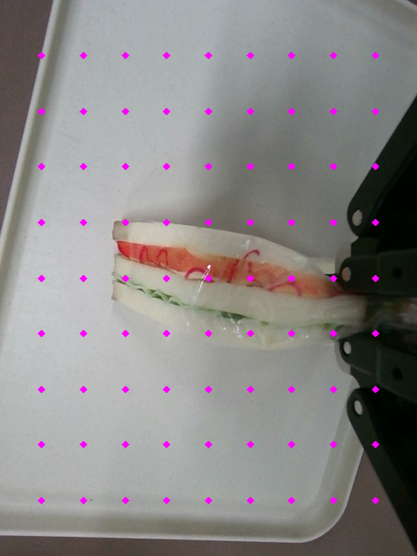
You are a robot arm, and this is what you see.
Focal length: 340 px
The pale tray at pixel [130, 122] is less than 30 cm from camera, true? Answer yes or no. Yes
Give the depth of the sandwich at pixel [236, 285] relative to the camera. Approximately 14.0 cm
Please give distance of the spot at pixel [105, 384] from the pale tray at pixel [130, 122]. Approximately 15.9 cm
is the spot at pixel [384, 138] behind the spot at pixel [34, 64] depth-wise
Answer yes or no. Yes
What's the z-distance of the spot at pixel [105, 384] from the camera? Approximately 21.1 cm
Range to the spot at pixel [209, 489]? Approximately 23.8 cm
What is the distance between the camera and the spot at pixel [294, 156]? Approximately 22.0 cm
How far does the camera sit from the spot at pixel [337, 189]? Approximately 23.0 cm
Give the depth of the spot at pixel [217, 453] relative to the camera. Approximately 23.6 cm
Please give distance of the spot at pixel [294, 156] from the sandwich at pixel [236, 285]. Approximately 12.3 cm
